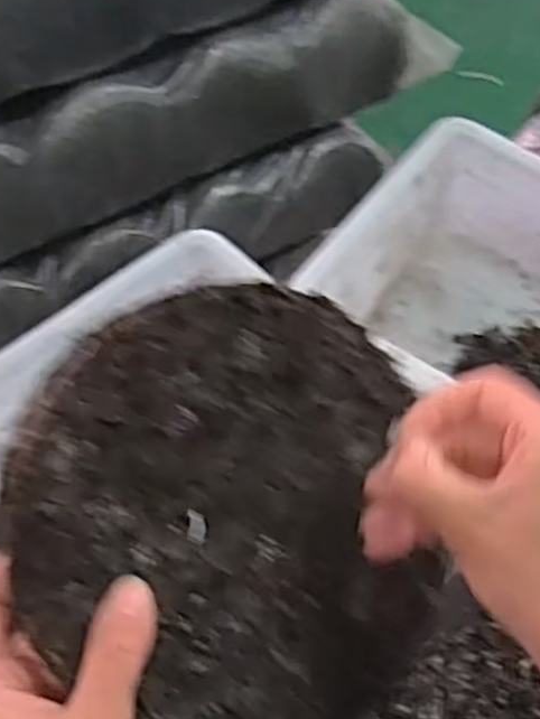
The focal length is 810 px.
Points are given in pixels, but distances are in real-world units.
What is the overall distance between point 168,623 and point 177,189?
1084mm

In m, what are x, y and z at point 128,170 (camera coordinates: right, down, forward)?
(-0.188, -0.254, 1.241)

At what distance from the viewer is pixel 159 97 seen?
3.924 ft

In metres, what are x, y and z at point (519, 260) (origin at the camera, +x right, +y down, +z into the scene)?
(0.261, -0.101, 0.840)

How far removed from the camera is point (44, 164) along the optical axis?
3.835 ft

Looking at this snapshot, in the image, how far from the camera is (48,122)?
3.755ft

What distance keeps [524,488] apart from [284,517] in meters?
0.12

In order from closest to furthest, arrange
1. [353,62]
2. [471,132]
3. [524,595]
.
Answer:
[524,595] < [471,132] < [353,62]

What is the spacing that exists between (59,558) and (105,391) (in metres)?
0.07

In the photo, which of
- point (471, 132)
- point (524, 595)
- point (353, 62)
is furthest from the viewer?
point (353, 62)

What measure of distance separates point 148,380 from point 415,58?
114.6cm

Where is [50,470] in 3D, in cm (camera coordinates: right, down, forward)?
(-8.2, 4.5, 32.5)

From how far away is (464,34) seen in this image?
8.435ft

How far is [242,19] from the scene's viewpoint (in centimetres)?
120.8

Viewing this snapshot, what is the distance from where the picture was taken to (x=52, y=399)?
33.2 centimetres

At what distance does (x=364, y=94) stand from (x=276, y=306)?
1.09m

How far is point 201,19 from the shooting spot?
45.55 inches

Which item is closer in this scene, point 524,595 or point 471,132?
point 524,595

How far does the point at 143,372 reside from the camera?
13.62 inches

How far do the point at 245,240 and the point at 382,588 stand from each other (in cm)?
105.8

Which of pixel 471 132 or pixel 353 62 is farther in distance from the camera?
pixel 353 62

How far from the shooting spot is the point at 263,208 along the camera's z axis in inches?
54.17
